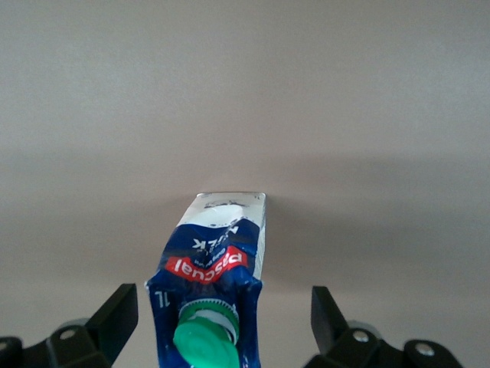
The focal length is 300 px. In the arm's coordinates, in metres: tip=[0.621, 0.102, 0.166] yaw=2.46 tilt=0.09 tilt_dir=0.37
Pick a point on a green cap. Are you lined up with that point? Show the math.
Green cap: pixel (204, 349)
Where the gripper would land: (227, 293)
Gap right in the image: about -0.008 m
Gap up in the image: about -0.012 m
Image right, in the arm's axes = (cos(yaw), sin(yaw)) = (cos(2.46), sin(2.46)) = (-0.777, 0.630)
Image up, in the arm's axes = (-sin(yaw), cos(yaw)) = (-0.630, -0.777)
Move = gap right * image right + gap up * image up = -0.008 * (-0.777, 0.630) + (-0.012) * (-0.630, -0.777) = (0.014, 0.004) m
New position = tip + move = (0.621, 0.102) + (0.014, 0.004) = (0.635, 0.106) m
Length of the move = sqrt(0.014^2 + 0.004^2) = 0.015 m
Lined up (within 0.02 m)? 0.015 < 0.02, so yes
